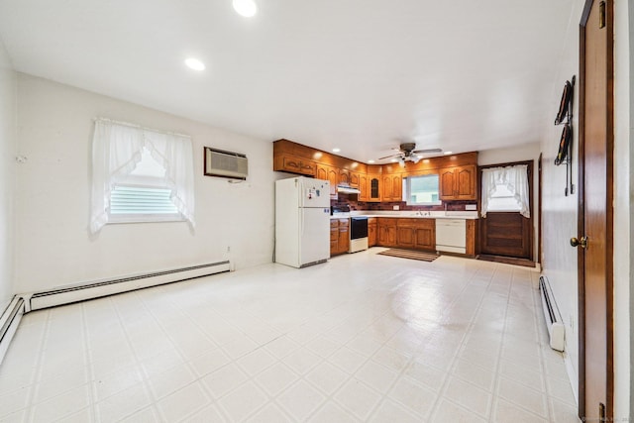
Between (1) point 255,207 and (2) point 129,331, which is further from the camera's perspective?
(1) point 255,207

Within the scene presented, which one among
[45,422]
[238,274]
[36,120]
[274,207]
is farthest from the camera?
[274,207]

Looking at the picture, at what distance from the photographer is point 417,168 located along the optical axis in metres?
5.95

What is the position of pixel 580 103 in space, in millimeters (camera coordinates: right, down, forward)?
(1444, -593, 1248)

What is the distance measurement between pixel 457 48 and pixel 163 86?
9.76ft

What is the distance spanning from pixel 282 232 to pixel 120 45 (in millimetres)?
3301

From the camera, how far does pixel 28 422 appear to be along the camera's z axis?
1.15 m

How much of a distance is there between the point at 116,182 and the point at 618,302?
4119 millimetres

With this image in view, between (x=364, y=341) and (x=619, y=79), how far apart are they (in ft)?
6.43

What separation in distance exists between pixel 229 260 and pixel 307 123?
263 cm

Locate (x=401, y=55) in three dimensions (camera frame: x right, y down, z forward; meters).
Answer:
(0.75, -1.38, 2.02)

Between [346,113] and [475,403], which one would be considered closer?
[475,403]

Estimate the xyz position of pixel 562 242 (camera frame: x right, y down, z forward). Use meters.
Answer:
(1.97, 0.25, 1.83)

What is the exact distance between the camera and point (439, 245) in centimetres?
546

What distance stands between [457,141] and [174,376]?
210 inches

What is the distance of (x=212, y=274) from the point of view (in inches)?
146

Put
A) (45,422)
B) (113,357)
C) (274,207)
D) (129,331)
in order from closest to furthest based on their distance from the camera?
(45,422)
(113,357)
(129,331)
(274,207)

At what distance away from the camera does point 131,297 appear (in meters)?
2.75

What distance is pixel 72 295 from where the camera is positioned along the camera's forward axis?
99.6 inches

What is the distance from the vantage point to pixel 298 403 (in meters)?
1.26

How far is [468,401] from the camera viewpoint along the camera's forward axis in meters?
1.28

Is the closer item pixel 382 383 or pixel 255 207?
pixel 382 383

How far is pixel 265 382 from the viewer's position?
1417mm
